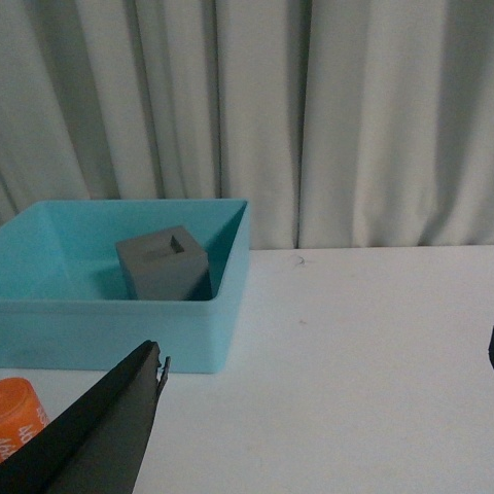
Along the image's horizontal, which way should someone push the orange cylinder seen at (6, 417) to move it toward the square-recess cube seen at (163, 266), right or left?
1) left 2) right
Answer: 2
In a left-right flipped copy of this image, is the gripper to the right or left of the square-recess cube seen at (163, 266)?
1) right 2) left
Answer: 2
